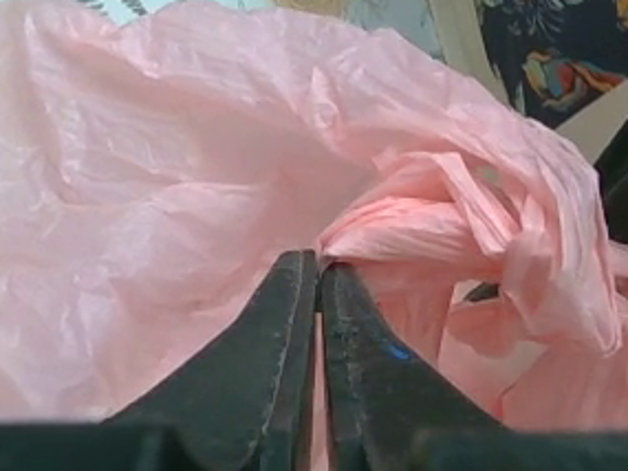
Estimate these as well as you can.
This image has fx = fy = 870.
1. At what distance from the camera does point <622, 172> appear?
about 0.210 m
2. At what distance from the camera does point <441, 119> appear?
about 0.168 m
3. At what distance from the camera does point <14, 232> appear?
about 0.198 m
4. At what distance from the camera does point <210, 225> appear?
about 0.191 m
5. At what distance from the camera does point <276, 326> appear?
about 0.111 m
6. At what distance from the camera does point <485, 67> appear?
about 0.431 m
